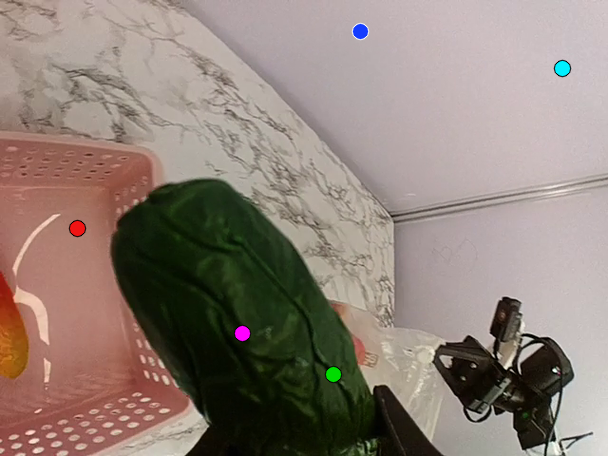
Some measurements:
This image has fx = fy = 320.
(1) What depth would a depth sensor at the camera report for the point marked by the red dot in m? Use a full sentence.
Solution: In this image, the depth of the point marked by the red dot is roughly 0.230 meters.
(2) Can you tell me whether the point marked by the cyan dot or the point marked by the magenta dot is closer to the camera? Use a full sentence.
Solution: Comparing the point marked by the cyan dot and the point marked by the magenta dot, the smaller distance from the camera belongs to the point marked by the magenta dot.
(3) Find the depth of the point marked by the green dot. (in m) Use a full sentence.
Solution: The point marked by the green dot lies at roughly 0.063 meters from the camera.
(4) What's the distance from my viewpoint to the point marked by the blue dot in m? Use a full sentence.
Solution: The point marked by the blue dot appears at a camera distance of 0.420 meters.
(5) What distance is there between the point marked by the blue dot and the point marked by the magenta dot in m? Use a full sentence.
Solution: As the crow flies, the point marked by the blue dot to the point marked by the magenta dot is 0.498 meters.
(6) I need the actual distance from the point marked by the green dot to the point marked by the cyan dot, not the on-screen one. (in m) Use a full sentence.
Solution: The distance from the point marked by the green dot to the point marked by the cyan dot is 0.652 meters.
